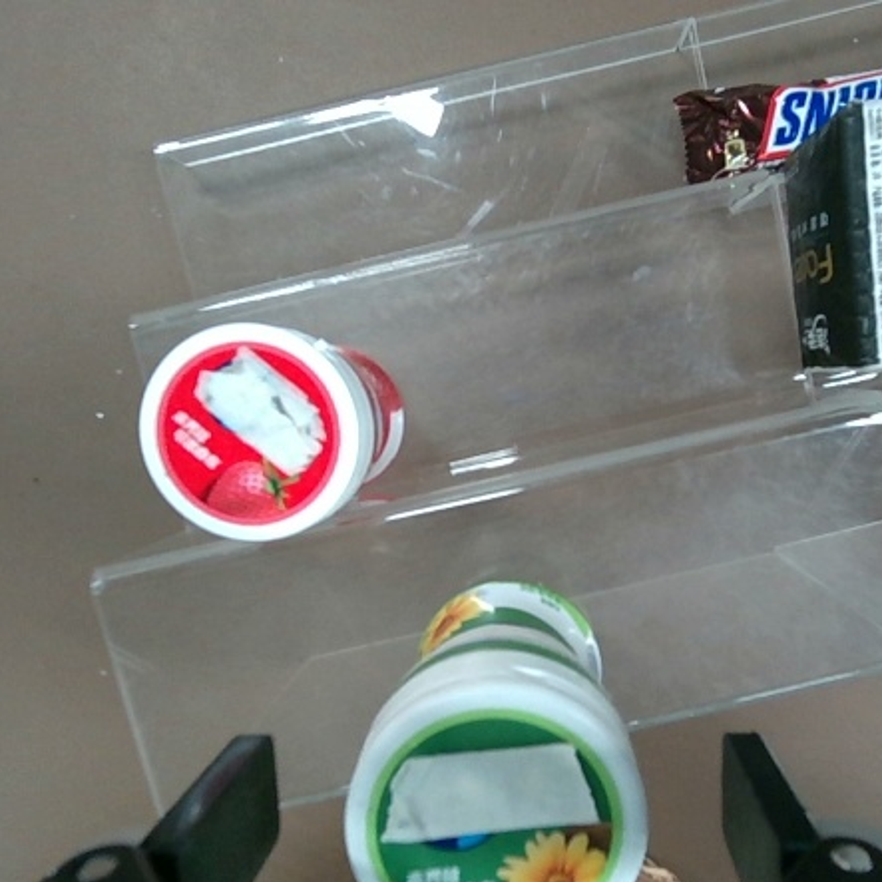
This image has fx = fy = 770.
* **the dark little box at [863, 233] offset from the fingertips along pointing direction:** 76 mm
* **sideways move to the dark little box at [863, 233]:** 97 mm to the right
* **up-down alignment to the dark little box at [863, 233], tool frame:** 114 mm up
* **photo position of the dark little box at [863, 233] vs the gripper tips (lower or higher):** higher
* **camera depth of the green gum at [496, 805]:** 132 mm
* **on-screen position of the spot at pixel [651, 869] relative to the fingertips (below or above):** below
